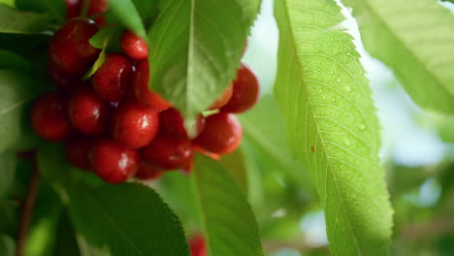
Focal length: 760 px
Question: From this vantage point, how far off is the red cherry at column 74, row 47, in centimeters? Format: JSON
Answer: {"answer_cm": 31}

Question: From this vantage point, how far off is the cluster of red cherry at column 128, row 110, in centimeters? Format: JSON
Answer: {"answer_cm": 32}

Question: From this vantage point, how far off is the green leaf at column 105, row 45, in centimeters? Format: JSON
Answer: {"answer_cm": 31}

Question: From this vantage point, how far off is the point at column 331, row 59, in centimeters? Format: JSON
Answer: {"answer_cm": 31}

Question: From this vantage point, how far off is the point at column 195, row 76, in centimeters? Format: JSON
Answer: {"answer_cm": 27}

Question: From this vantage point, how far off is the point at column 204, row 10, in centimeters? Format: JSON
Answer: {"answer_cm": 28}

